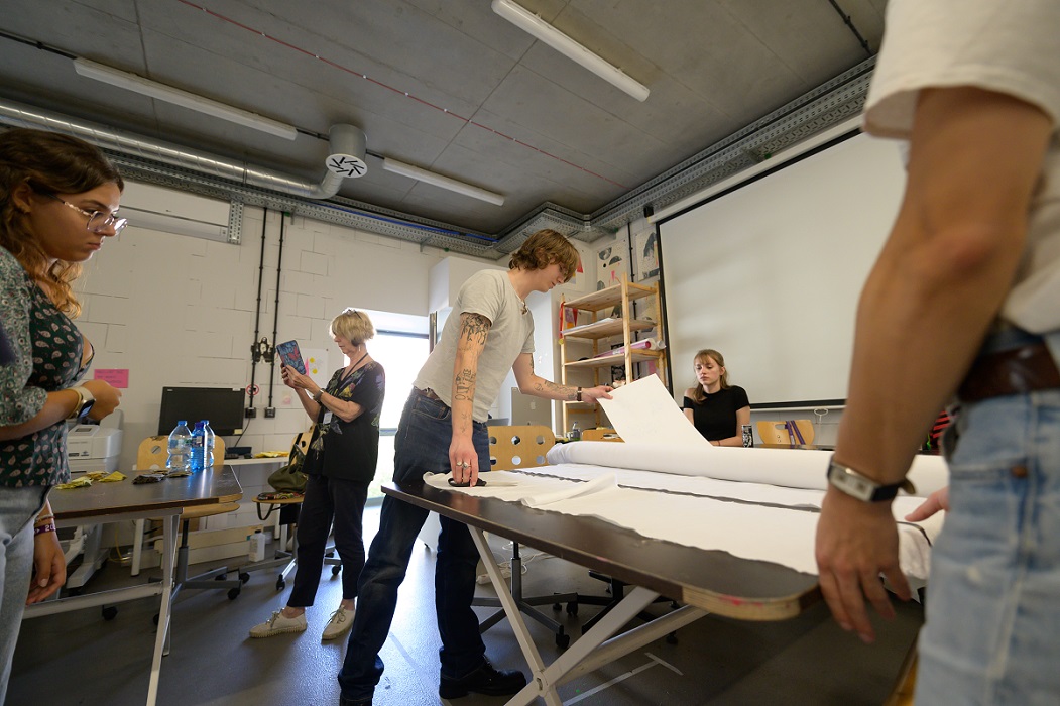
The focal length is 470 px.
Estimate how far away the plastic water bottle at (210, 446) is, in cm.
280.5
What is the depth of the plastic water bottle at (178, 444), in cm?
271.0
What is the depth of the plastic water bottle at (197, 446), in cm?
259.8
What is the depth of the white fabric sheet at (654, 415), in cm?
156.0
